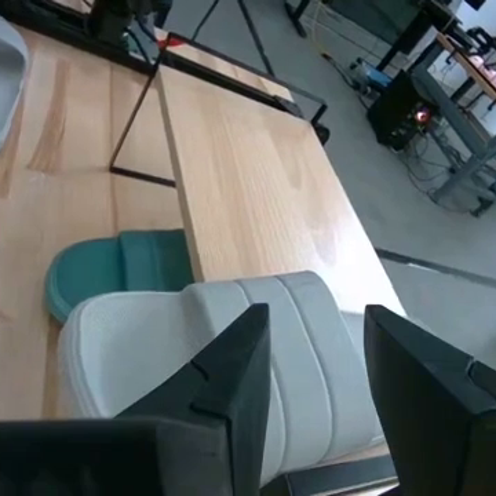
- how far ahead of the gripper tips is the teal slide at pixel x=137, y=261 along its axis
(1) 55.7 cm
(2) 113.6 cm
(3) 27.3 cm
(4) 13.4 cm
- 3
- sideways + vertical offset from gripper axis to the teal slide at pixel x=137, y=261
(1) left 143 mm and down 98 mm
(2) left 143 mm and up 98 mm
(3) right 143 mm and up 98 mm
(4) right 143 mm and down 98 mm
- 1
